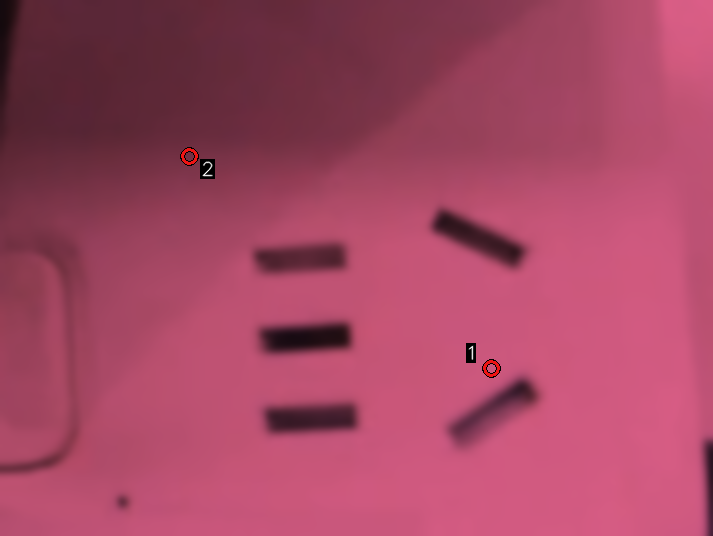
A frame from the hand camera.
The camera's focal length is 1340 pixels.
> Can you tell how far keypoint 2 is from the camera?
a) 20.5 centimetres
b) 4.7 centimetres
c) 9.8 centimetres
c) 9.8 centimetres
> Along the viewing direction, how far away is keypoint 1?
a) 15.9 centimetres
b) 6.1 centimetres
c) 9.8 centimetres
c) 9.8 centimetres
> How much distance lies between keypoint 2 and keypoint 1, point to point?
2.7 centimetres.
